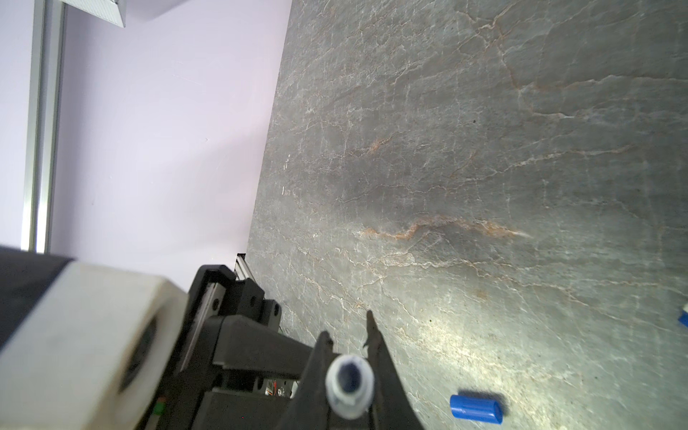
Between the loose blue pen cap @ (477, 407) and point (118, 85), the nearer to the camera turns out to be the loose blue pen cap @ (477, 407).
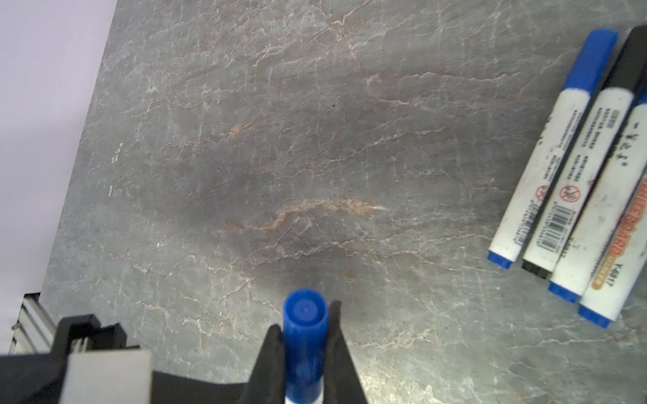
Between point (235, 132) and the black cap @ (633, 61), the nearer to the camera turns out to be the black cap @ (633, 61).
